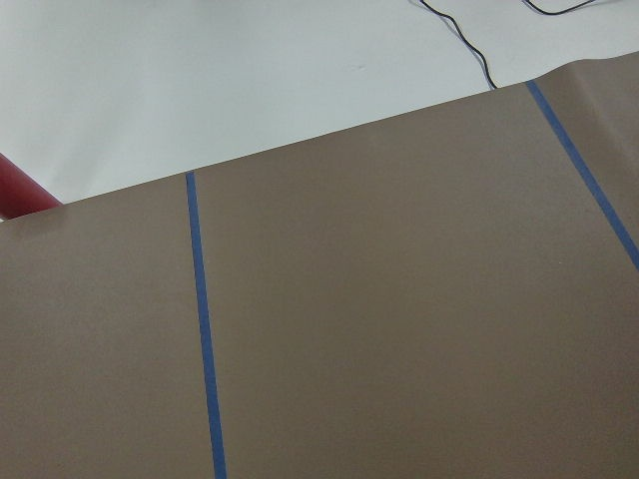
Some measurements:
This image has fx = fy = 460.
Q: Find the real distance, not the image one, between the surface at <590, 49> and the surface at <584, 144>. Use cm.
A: 28.6 centimetres.
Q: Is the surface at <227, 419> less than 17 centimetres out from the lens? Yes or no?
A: No.
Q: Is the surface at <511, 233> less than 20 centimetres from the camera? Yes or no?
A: No.
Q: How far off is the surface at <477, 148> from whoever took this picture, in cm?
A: 49.2 centimetres.
